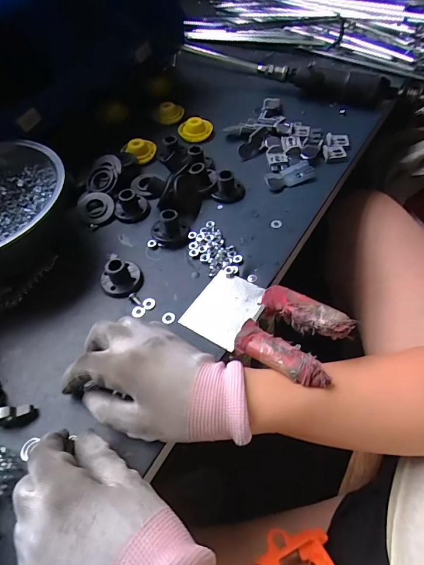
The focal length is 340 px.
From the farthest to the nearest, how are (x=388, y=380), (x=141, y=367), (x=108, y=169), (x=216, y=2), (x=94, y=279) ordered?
(x=216, y=2) → (x=108, y=169) → (x=94, y=279) → (x=388, y=380) → (x=141, y=367)

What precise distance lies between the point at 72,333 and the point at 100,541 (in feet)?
0.62

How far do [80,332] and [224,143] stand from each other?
330 millimetres

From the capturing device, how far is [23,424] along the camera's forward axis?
0.28 metres

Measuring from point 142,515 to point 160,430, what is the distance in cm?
5.5

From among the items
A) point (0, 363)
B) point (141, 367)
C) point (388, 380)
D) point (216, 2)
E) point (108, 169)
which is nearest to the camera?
point (141, 367)

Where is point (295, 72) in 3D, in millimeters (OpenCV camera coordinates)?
(134, -335, 548)

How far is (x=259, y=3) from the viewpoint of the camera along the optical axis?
2.274 feet

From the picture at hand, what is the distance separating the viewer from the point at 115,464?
0.758 feet

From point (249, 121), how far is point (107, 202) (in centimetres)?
25.0

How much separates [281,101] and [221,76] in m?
0.16

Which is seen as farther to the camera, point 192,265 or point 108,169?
point 108,169

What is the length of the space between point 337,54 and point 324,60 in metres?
0.03

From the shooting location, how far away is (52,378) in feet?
1.00

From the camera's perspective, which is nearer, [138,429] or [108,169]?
[138,429]

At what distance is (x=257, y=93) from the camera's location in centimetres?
57.6

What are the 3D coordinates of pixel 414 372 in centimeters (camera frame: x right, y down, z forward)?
(16.4, 7.3, 27.7)

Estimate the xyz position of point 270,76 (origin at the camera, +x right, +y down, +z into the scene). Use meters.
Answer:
(0.095, -0.337, 0.561)

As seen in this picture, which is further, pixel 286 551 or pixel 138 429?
pixel 286 551

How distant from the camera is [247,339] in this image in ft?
0.93

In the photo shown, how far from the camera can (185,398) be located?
0.24 meters

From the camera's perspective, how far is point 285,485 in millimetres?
384

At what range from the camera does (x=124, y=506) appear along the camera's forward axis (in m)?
0.20
